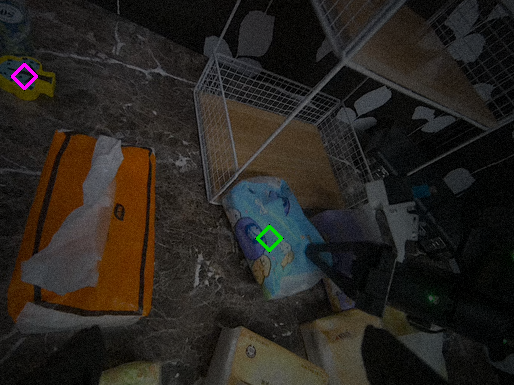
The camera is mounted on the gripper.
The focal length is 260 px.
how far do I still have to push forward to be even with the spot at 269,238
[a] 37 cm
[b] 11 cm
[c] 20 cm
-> c
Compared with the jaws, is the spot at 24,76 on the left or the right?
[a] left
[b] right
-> a
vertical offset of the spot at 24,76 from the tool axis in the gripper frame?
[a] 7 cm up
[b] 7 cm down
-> a
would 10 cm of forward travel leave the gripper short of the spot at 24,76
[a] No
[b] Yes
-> b
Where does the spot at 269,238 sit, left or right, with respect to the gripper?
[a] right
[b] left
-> a
